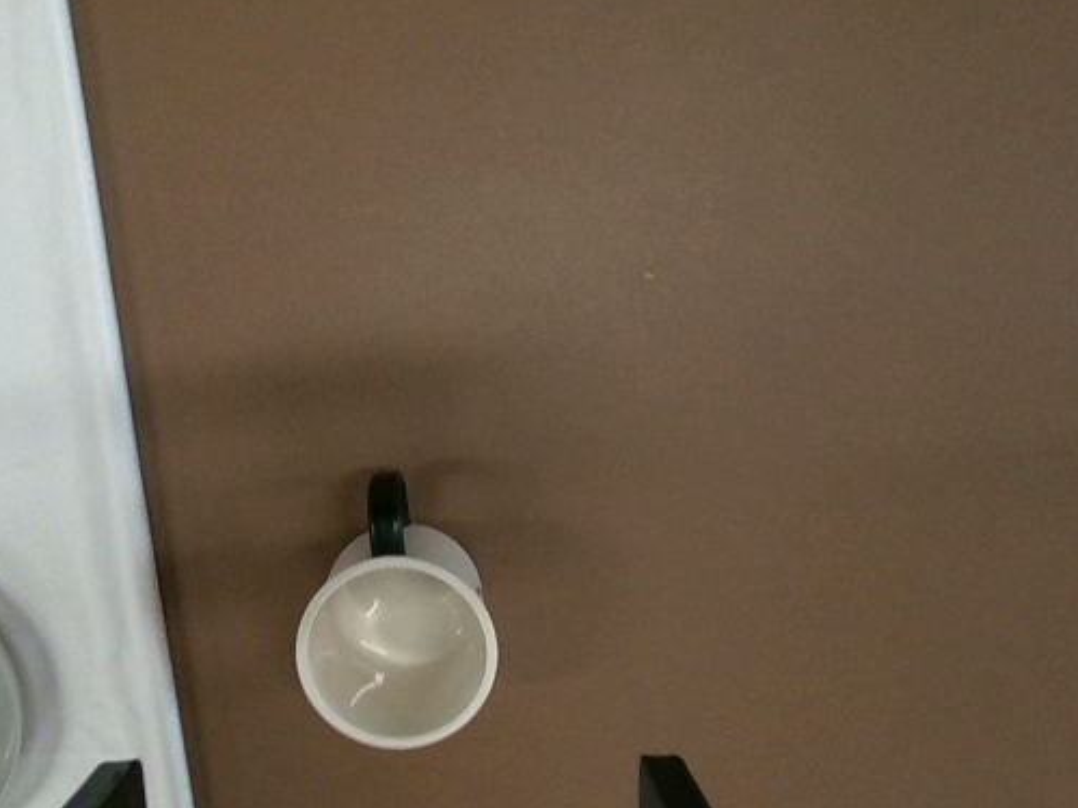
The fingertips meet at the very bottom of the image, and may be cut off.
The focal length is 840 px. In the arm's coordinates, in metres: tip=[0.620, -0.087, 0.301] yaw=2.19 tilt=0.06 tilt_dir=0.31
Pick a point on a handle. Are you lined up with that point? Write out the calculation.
Handle: pixel (387, 497)
Going straight down, the gripper lands at: (433, 480)
Gap right in the picture: about -0.023 m
Gap up in the picture: about -0.002 m
Picture right, in the arm's axes = (cos(yaw), sin(yaw)) = (cos(2.19), sin(2.19)) = (-0.580, 0.814)
Picture up, in the arm's axes = (-sin(yaw), cos(yaw)) = (-0.814, -0.580)
Move = gap right * picture right + gap up * picture up = -0.023 * (-0.580, 0.814) + (-0.002) * (-0.814, -0.580) = (0.015, -0.018) m
Goal = tip + move = (0.620, -0.087) + (0.015, -0.018) = (0.635, -0.105) m
Distance to move = sqrt(0.015^2 + (-0.018)^2) = 0.023 m
Lined up (within 0.02 m)? 0.023 >= 0.02, so no
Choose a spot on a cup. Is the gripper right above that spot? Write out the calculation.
Cup: pixel (396, 631)
Going straight down, the gripper lands at: (433, 480)
Gap right in the picture: about -0.022 m
Gap up in the picture: about -0.088 m
Picture right, in the arm's axes = (cos(yaw), sin(yaw)) = (cos(2.19), sin(2.19)) = (-0.580, 0.814)
Picture up, in the arm's axes = (-sin(yaw), cos(yaw)) = (-0.814, -0.580)
Move = gap right * picture right + gap up * picture up = -0.022 * (-0.580, 0.814) + (-0.088) * (-0.814, -0.580) = (0.084, 0.033) m
Goal = tip + move = (0.620, -0.087) + (0.084, 0.033) = (0.704, -0.054) m
Distance to move = sqrt(0.084^2 + 0.033^2) = 0.090 m
Lined up (within 0.02 m)? 0.090 >= 0.02, so no
